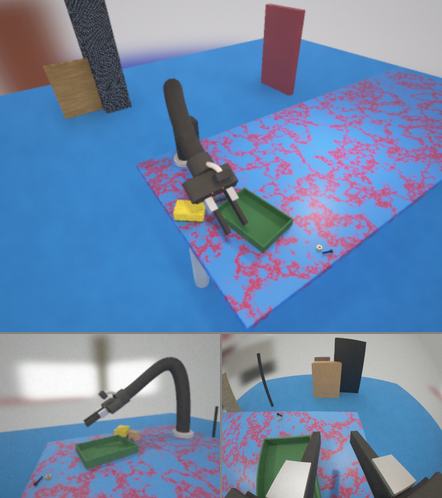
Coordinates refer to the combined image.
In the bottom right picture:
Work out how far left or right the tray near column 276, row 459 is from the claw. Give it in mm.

145 mm to the left to line up with the tray near column 276, row 459.

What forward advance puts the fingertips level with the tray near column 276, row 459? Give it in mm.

I'd say 29 mm.

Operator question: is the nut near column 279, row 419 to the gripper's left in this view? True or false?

True.

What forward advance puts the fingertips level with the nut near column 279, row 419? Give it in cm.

15.1 cm more.

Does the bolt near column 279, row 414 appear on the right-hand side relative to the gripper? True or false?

False.

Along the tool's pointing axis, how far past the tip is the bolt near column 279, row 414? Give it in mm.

About 172 mm, forward only.

